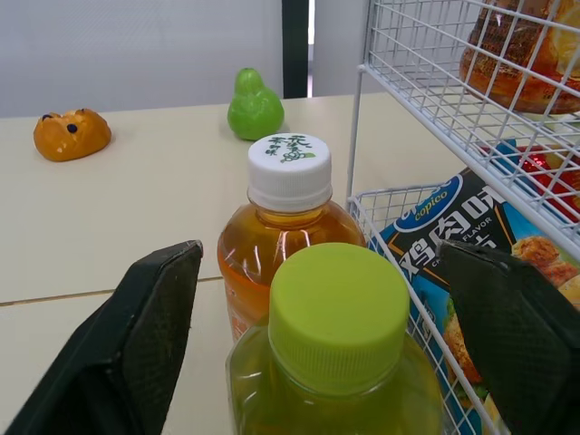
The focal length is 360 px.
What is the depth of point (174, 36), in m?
0.660
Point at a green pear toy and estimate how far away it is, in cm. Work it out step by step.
Location: (255, 108)
Edges: (229, 104), (282, 104)
Span in pixels = 282 − 229 = 53 px
Real span ≈ 6.8 cm
Depth = focal length × real span ÷ span in pixels = 360 × 6.8 ÷ 53 = 46.2 cm
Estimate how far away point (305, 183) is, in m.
0.119
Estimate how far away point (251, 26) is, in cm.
67.9
